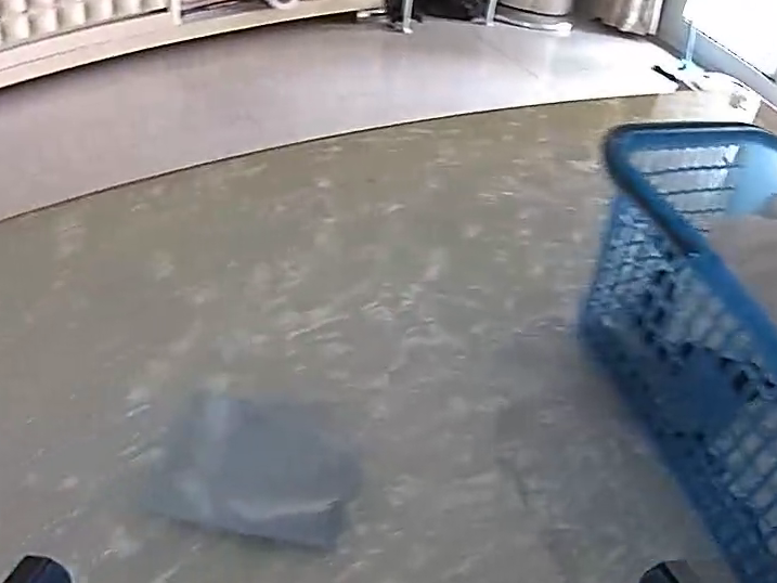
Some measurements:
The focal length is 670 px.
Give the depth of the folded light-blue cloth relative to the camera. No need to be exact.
32 cm
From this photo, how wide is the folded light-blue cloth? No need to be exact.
10 cm
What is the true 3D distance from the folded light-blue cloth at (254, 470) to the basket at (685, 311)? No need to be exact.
23 cm
